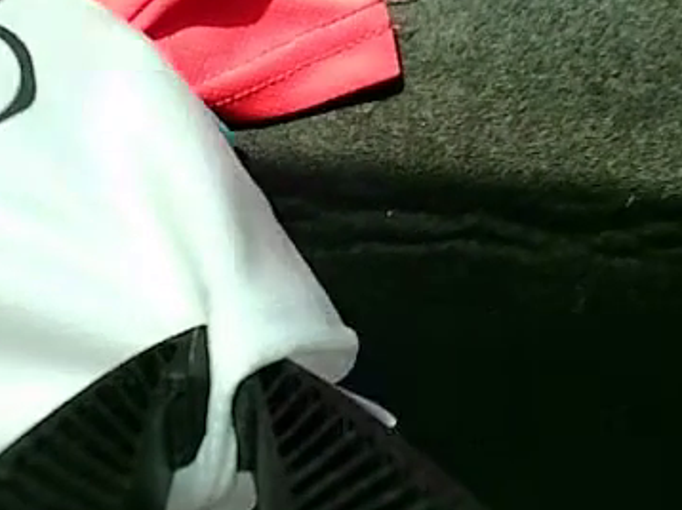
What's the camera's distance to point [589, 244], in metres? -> Approximately 0.207 m.
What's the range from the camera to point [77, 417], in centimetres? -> The depth is 10.6 cm.
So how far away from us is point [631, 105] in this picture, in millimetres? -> About 202 mm.
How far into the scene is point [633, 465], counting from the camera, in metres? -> 0.211 m or so.
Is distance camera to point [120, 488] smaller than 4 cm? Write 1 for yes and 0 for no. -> 0
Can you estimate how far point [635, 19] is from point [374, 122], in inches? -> 2.5 in or so.
